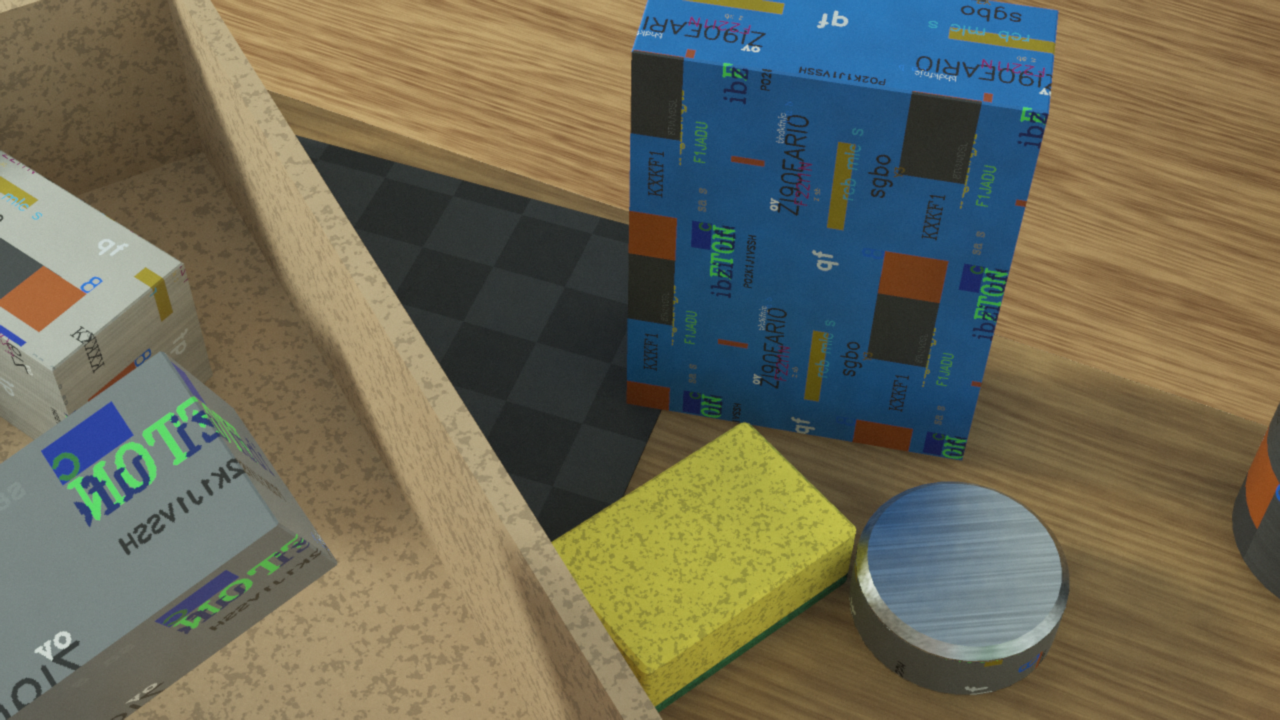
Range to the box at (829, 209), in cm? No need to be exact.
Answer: 71 cm
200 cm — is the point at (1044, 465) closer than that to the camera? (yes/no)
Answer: Yes
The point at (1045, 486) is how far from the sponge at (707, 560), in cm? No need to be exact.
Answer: 17 cm
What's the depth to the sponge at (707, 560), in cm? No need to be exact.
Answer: 73 cm
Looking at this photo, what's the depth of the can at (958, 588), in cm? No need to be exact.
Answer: 73 cm
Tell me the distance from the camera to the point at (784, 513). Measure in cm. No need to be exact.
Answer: 74 cm
